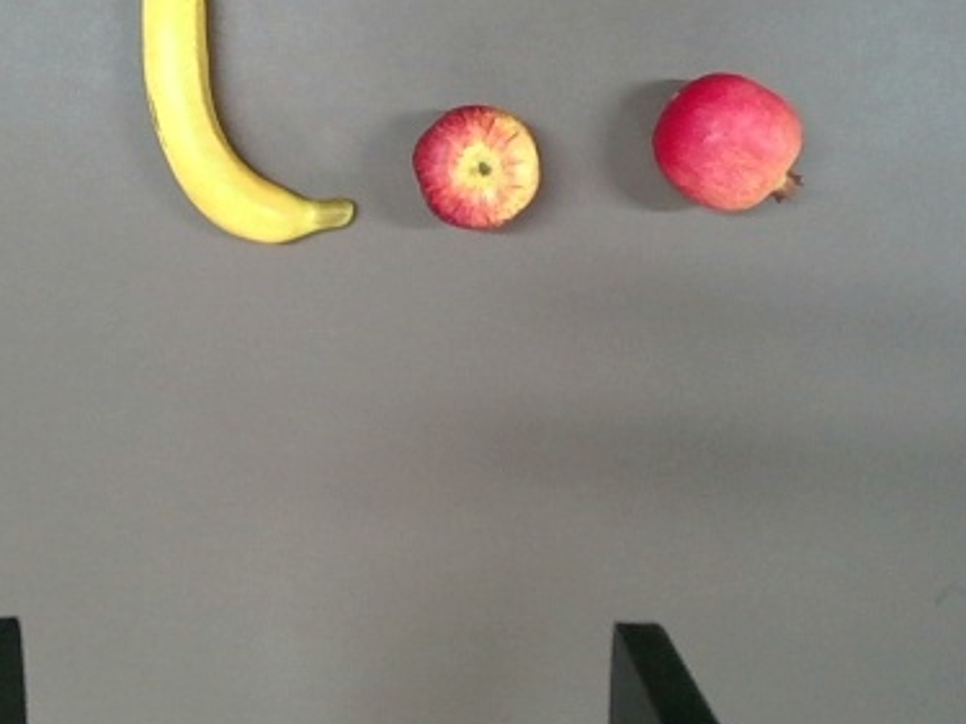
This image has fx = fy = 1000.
Along the gripper's pointing direction, the banana lies ahead of the fingertips by 439 mm.
For the fingertips to be even with the apple @ <477, 163>, the arm must advance 402 mm.
To line up with the apple @ <477, 163>, the gripper must shift right.
Lining the jaws up with the banana requires a translation of 62 mm to the left and 76 mm up.
